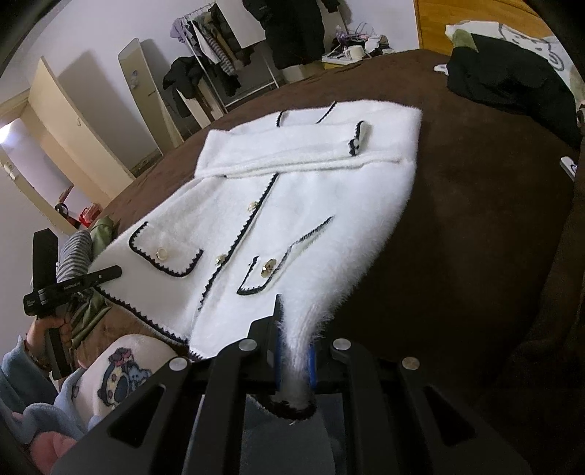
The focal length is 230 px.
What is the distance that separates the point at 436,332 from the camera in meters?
0.198

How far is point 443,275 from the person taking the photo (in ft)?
0.745

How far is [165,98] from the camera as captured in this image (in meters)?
1.568

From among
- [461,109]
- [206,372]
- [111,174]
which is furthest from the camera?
[111,174]

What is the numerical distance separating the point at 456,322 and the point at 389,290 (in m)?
0.094

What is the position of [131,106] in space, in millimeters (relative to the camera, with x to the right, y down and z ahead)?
(-1638, -1387, 1530)

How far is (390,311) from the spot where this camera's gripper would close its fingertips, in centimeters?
15.9

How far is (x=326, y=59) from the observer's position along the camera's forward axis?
1190 mm

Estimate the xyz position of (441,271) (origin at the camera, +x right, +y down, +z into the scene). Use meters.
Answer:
(0.186, 0.037, 0.231)

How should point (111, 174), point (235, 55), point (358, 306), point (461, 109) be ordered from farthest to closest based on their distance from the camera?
point (111, 174) → point (235, 55) → point (461, 109) → point (358, 306)

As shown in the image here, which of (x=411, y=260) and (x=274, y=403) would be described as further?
(x=411, y=260)

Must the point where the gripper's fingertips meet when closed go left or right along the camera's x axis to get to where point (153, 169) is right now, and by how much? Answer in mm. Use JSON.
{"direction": "left", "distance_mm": 541}

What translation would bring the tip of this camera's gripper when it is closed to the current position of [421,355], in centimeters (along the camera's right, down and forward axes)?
(14.1, 8.7, 6.2)

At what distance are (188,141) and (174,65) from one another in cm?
153.4

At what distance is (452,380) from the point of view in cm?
16.1

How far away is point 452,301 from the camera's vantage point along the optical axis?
8.17 inches

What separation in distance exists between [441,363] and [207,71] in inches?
89.39

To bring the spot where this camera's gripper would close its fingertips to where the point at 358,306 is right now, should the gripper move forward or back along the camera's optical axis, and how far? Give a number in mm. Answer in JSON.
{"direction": "forward", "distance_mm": 119}

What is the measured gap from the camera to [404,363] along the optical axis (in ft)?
0.218

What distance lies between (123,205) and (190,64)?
62.61 inches

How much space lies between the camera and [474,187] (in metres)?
0.267

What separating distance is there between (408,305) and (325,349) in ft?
0.637

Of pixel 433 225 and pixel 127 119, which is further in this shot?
pixel 127 119

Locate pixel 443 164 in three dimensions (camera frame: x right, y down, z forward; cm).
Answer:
(26.6, -13.5, 31.0)

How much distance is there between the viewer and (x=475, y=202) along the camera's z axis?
256 millimetres

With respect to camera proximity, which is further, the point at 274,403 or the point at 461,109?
the point at 461,109
